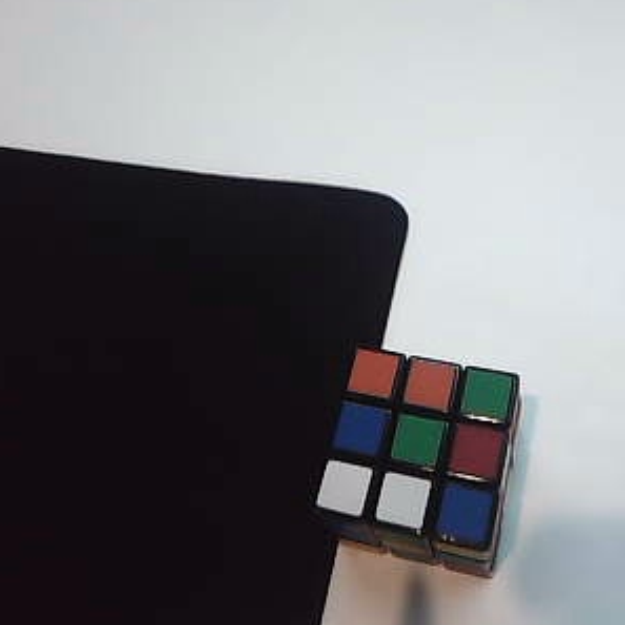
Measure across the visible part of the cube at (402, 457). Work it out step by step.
Real size ≈ 5.7 cm
Opposite edges: (331, 445), (507, 476)
Apparent size = √((507 − 331)² + (476 − 445)²) = 179 px
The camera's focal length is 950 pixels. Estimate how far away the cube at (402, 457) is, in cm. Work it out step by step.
Distance = focal length × real size / apparent size = 950 × 5.7 / 179 = 30.3 cm
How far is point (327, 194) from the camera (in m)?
0.419
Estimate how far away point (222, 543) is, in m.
0.352
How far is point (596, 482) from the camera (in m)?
0.353
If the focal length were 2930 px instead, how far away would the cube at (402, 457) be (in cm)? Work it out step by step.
Distance = focal length × real size / apparent size = 2930 × 5.7 / 179 = 93.3 cm
